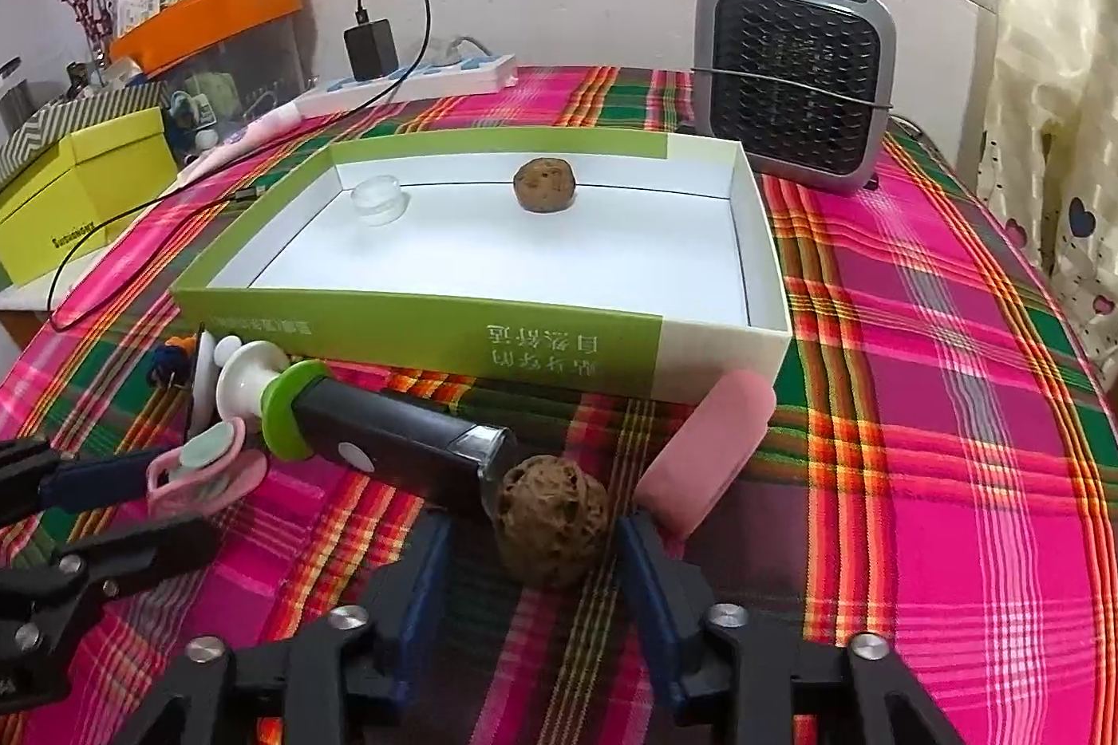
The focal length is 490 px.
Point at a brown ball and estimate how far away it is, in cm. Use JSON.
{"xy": [553, 531], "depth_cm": 10.7}
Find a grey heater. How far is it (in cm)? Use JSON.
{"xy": [799, 76], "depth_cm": 19.1}
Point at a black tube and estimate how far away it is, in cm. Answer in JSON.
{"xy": [408, 443], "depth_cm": 12.4}
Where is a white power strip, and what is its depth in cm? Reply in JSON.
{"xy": [416, 80], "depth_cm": 40.2}
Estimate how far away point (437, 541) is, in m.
0.10
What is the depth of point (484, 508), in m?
0.12
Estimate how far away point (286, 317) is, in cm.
16.5
